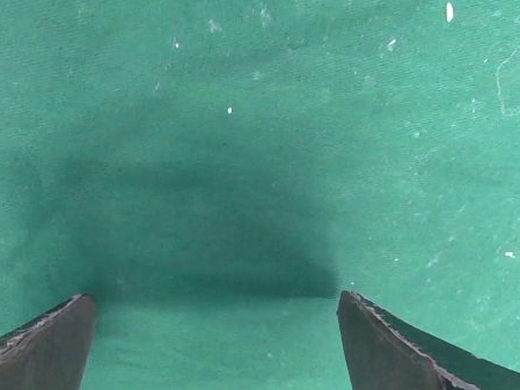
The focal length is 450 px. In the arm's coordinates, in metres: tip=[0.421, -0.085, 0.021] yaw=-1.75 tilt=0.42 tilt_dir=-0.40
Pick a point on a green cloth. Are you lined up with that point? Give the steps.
Green cloth: pixel (212, 137)
Spot straight below the gripper: (215, 292)
Gap right in the picture ~ 0.000 m
Gap up in the picture ~ 0.053 m
Picture right, in the arm's axes = (cos(yaw), sin(yaw)) = (cos(-1.75), sin(-1.75)) = (-0.178, -0.984)
Picture up, in the arm's axes = (-sin(yaw), cos(yaw)) = (0.984, -0.178)
Move = gap right * picture right + gap up * picture up = 0.000 * (-0.178, -0.984) + 0.053 * (0.984, -0.178) = (0.052, -0.009) m
Goal = tip + move = (0.421, -0.085) + (0.052, -0.009) = (0.473, -0.094) m
Distance to move = sqrt(0.052**2 + (-0.009)**2) = 0.053 m
Lined up (within 0.02 m)? 0.053 >= 0.02, so no
